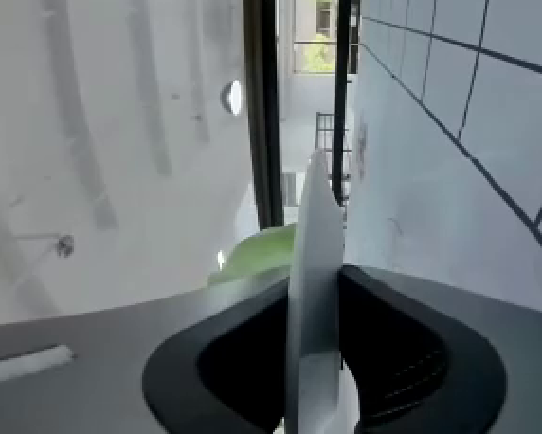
| the surface at (379, 42) depth estimate (millimeters) | 297 |
| the surface at (463, 239) distance from viewpoint (millimeters) | 133 |
| the surface at (505, 281) / the surface at (271, 141) distance (millimeters) | 692 |
| the surface at (370, 285) vs the surface at (258, 110) closest | surface at (370, 285) |
| distance camera to the surface at (505, 281) (millimeters) | 96 |
